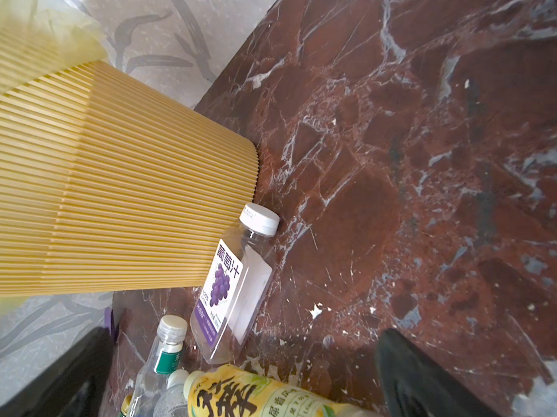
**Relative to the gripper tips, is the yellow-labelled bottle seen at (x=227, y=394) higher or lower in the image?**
lower

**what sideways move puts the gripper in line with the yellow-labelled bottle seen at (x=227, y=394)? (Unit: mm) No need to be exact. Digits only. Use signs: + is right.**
-9

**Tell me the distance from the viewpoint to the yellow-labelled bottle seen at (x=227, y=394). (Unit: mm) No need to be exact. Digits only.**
224

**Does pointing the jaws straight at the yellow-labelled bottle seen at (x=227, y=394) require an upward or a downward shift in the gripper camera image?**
down

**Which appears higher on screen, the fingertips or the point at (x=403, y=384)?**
the fingertips

